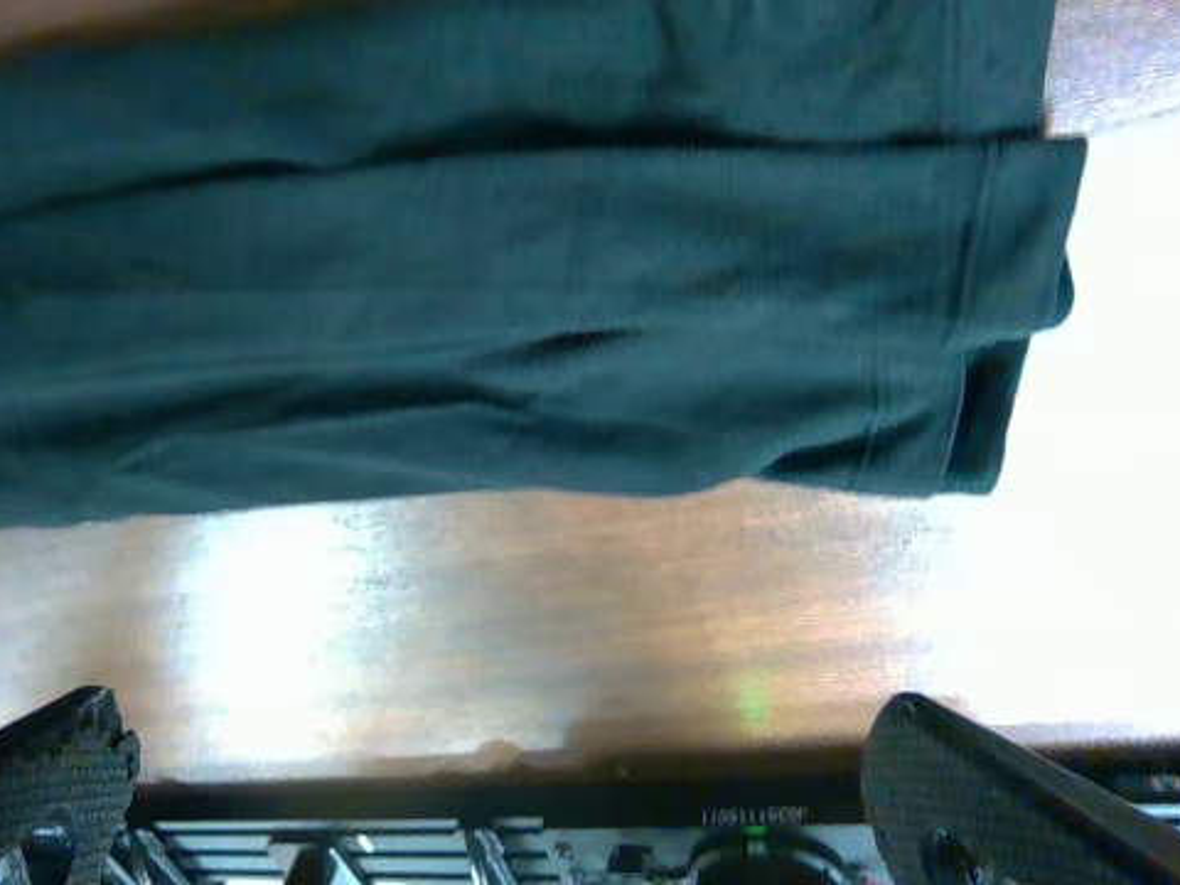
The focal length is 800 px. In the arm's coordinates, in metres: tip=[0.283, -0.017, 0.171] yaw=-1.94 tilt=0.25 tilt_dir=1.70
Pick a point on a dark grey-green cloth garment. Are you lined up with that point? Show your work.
Dark grey-green cloth garment: pixel (628, 247)
Where the gripper would land: (626, 273)
Gap right in the picture ≈ 0.000 m
Gap up in the picture ≈ 0.008 m
Picture right, in the arm's axes = (cos(yaw), sin(yaw)) = (cos(-1.94), sin(-1.94)) = (-0.361, -0.933)
Picture up, in the arm's axes = (-sin(yaw), cos(yaw)) = (0.933, -0.361)
Move = gap right × picture right + gap up × picture up = 0.000 × (-0.361, -0.933) + 0.008 × (0.933, -0.361) = (0.007, -0.003) m
New position = tip + move = (0.283, -0.017) + (0.007, -0.003) = (0.290, -0.020) m
Length of the move = √(0.007² + (-0.003)²) = 0.008 m
Lined up (within 0.02 m)? 0.008 < 0.02, so yes
